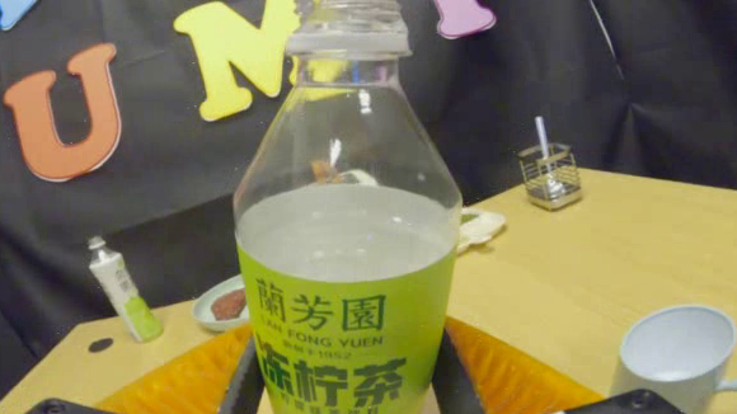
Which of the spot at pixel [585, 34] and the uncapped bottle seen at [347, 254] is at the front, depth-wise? uncapped bottle seen at [347, 254]
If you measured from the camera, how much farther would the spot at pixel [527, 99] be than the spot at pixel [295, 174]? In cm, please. 77.4
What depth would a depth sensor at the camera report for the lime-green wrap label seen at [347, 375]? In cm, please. 10.0
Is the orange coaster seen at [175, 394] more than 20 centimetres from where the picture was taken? nope
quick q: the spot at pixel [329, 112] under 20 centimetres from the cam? yep
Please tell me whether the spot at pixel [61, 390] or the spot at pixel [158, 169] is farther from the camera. spot at pixel [158, 169]
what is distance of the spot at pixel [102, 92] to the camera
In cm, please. 68.3
